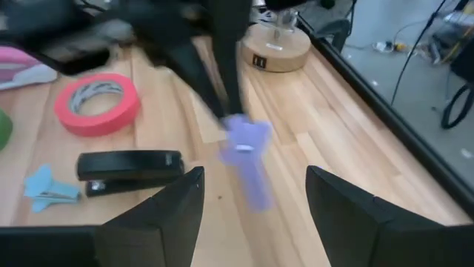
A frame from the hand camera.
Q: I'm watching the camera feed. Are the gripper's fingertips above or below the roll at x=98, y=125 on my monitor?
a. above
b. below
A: b.
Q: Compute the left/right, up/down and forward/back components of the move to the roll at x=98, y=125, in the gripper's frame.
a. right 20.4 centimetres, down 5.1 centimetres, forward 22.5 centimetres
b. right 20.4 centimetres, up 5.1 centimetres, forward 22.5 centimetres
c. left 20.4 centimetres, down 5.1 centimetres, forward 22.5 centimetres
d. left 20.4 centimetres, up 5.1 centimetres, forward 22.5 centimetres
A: c.
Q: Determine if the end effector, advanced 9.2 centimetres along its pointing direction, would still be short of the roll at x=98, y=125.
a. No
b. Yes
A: b.
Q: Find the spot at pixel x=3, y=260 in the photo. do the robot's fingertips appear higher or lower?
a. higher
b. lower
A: a.
